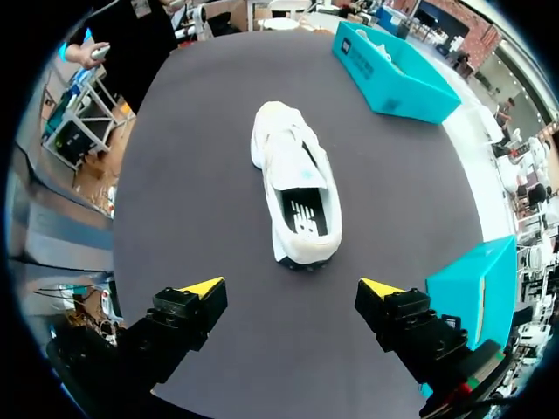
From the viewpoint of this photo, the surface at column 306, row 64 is 41.5 centimeters away.
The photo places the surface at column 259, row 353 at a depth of 23.7 centimeters.
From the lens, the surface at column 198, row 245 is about 27.4 centimeters away.
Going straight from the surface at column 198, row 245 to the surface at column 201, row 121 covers 26.7 centimeters.
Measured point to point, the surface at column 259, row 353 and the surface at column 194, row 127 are 45.9 centimeters apart.
